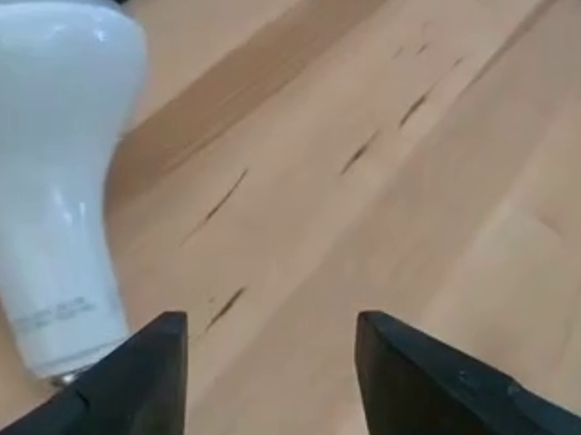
- Need depth of the surface at (543, 308) from the camera. (Unit: cm)
- around 25 centimetres
- Kindly provide the distance between the surface at (548, 423) and the surface at (543, 308). (Unit: cm)
- around 19 centimetres
- Is the surface at (548, 423) more remote from the camera than the surface at (347, 129)? (yes/no)
- no
- Say which is nearer to the lens: the surface at (126, 400) or the surface at (260, 67).
- the surface at (126, 400)
- Distance, the surface at (347, 129) to the surface at (163, 301)? (Unit: cm)
- around 11 centimetres
- Range to the surface at (163, 301)? (Unit: cm)
- around 20 centimetres
- the depth at the surface at (535, 139)? (Unit: cm)
- around 29 centimetres
- Please compute the straight-line distance between the surface at (535, 139) and the surface at (126, 400). (Unit: cm)
- around 27 centimetres
